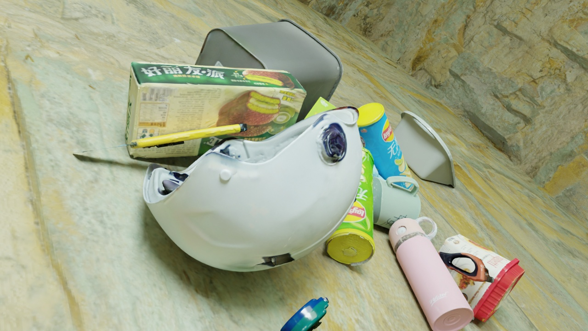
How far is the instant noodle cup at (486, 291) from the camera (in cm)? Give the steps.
Edges: (448, 237), (490, 316)
Real size parallel to the image plane: about 15.9 cm
Size in the image = sqrt((490 - 448)^2 + (316 - 237)^2) = 89 px
Focal length: about 420 px
Distance = focal length * real size / size in the image = 420 * 15.9 / 89 = 75.0 cm
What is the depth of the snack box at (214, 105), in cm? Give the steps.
Edges: (126, 106), (298, 117)
Real size parallel to the image plane: about 24.3 cm
Size in the image = sqrt((298 - 126)^2 + (117 - 106)^2) = 172 px
Distance = focal length * real size / size in the image = 420 * 24.3 / 172 = 59.3 cm
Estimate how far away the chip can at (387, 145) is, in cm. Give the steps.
Edges: (365, 104), (395, 176)
Real size parallel to the image plane: about 16.6 cm
Size in the image = sqrt((395 - 365)^2 + (176 - 104)^2) = 78 px
Distance = focal length * real size / size in the image = 420 * 16.6 / 78 = 89.4 cm
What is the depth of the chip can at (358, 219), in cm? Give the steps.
Edges: (370, 153), (330, 257)
Real size parallel to the image plane: about 18.3 cm
Size in the image = sqrt((370 - 330)^2 + (257 - 153)^2) = 111 px
Distance = focal length * real size / size in the image = 420 * 18.3 / 111 = 69.2 cm
